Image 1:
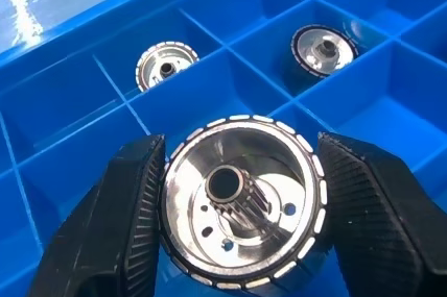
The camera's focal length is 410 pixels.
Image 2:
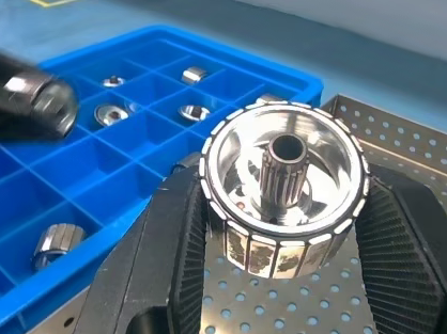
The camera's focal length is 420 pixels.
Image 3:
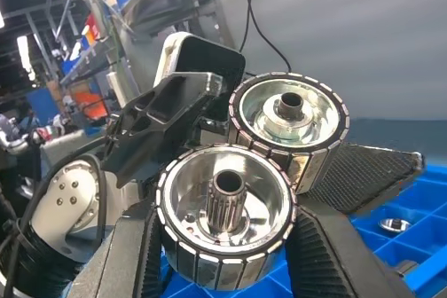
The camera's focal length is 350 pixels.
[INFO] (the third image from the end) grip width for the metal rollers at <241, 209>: 0.035 m
